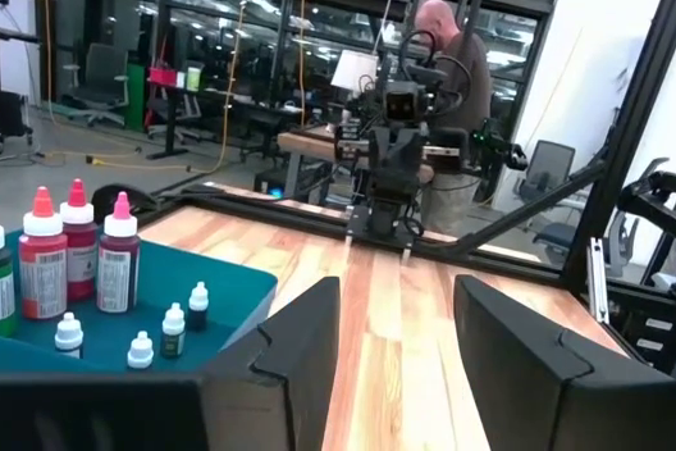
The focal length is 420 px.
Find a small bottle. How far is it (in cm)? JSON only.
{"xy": [173, 335], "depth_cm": 36.1}
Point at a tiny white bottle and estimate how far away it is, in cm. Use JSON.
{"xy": [142, 354], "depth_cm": 31.5}
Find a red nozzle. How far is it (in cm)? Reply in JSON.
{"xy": [76, 201], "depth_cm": 40.3}
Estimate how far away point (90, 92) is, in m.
4.357
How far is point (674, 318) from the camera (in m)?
0.765
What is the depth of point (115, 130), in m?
4.706
